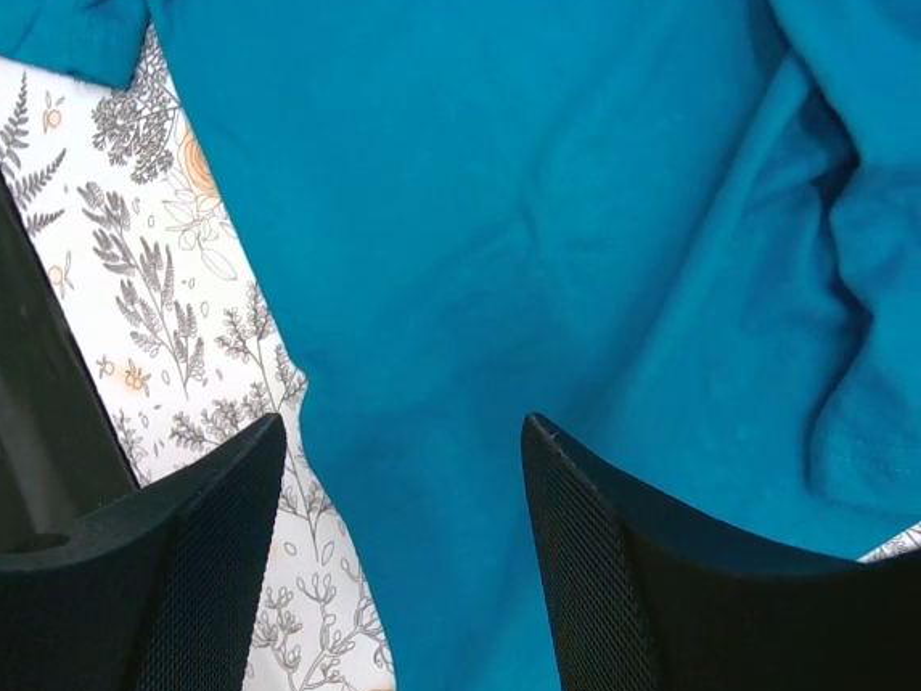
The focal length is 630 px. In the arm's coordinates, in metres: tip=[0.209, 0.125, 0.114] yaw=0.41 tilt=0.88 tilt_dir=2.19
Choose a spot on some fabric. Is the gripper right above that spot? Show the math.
Fabric: pixel (561, 187)
Where the gripper would land: (466, 391)
Error right in the picture ≈ 0.036 m
Error up in the picture ≈ 0.077 m
Picture right, in the arm's axes = (cos(yaw), sin(yaw)) = (cos(0.41), sin(0.41)) = (0.917, 0.399)
Picture up, in the arm's axes = (-sin(yaw), cos(yaw)) = (-0.399, 0.917)
Move = error right · picture right + error up · picture up = 0.036 · (0.917, 0.399) + 0.077 · (-0.399, 0.917) = (0.002, 0.085) m
Target = tip + move = (0.209, 0.125) + (0.002, 0.085) = (0.211, 0.210) m
Distance to move = √(0.002² + 0.085²) = 0.085 m
Lined up (within 0.02 m)? 0.085 ≥ 0.02, so no
